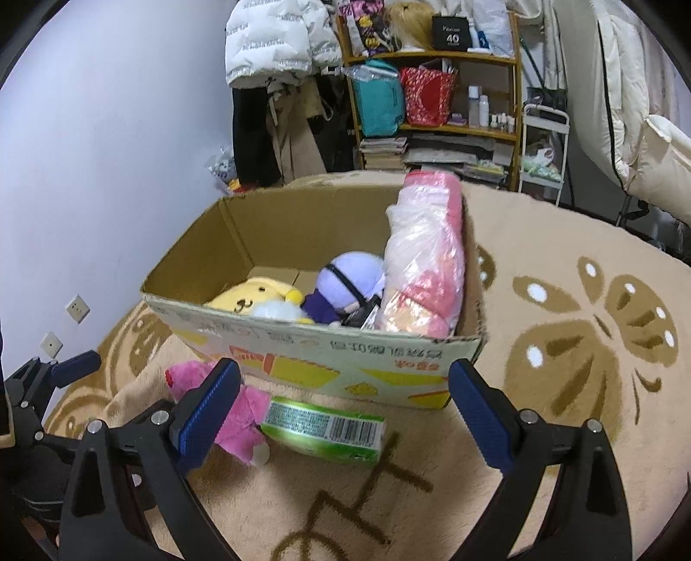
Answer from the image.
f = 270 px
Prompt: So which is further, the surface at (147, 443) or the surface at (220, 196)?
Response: surface at (220, 196)

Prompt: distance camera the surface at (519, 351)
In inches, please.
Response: 8

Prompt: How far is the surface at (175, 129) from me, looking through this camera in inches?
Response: 32

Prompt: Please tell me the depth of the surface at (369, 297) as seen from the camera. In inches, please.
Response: 9

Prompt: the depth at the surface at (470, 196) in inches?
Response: 16

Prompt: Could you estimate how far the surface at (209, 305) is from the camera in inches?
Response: 9

